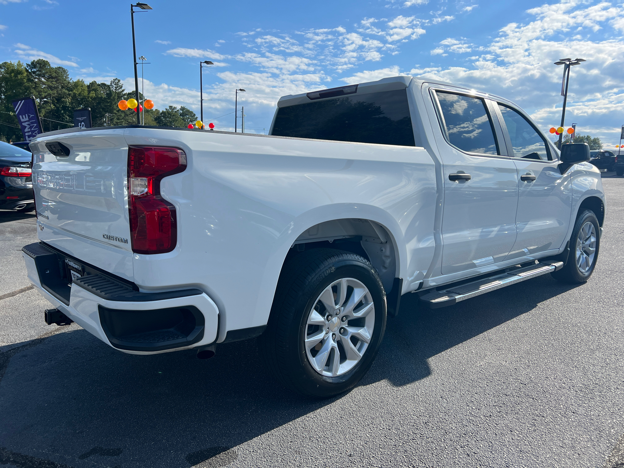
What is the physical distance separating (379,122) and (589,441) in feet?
8.23

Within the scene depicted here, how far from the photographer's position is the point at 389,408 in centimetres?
262

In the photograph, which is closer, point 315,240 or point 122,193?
point 122,193

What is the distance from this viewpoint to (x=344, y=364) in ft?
9.04

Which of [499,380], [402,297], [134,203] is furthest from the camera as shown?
[402,297]

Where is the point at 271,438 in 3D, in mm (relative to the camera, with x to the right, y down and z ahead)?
(-213, 1078, 2316)

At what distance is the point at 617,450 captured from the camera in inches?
88.2

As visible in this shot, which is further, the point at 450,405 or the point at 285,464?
the point at 450,405

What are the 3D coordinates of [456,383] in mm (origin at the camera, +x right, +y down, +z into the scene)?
(958, 992, 2922)

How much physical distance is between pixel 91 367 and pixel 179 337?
142 centimetres

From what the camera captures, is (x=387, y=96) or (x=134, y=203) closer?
(x=134, y=203)

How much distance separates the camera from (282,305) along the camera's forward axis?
2385 mm

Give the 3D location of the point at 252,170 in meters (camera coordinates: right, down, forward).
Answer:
(-0.29, -0.31, 2.17)

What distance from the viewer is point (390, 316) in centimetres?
327

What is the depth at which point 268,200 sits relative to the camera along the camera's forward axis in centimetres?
221

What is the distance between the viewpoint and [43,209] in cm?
294

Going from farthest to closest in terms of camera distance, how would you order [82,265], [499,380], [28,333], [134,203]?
[28,333]
[499,380]
[82,265]
[134,203]

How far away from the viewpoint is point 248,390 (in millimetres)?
2766

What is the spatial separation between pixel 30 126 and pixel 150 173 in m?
17.2

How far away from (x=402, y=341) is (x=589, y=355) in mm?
1395

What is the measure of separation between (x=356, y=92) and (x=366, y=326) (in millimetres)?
1967

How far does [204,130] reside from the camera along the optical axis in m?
2.10

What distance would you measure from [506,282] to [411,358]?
45.0 inches
